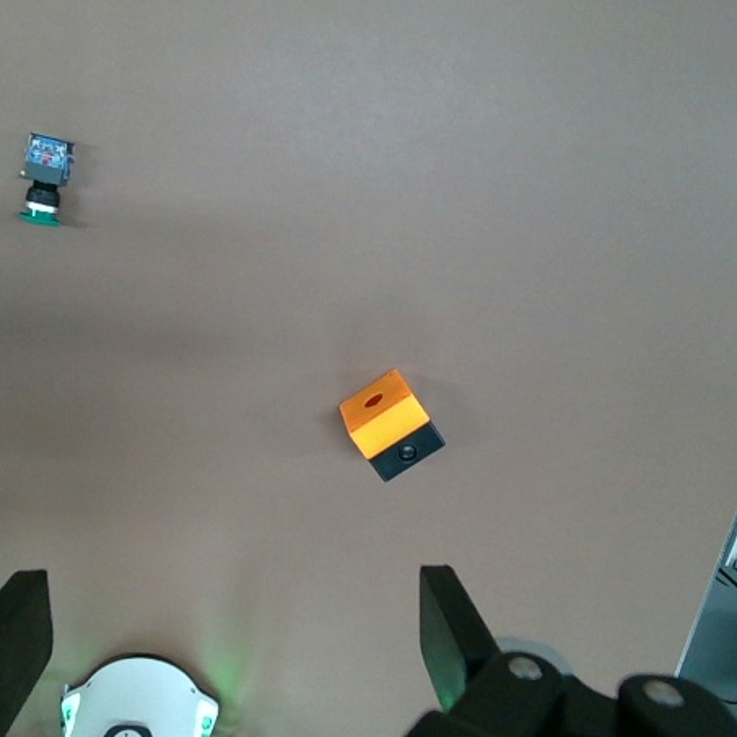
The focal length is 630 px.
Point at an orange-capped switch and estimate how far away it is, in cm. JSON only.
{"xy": [391, 428], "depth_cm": 60.1}
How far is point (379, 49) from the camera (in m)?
0.57
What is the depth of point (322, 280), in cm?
63.2
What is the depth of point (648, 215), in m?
0.63
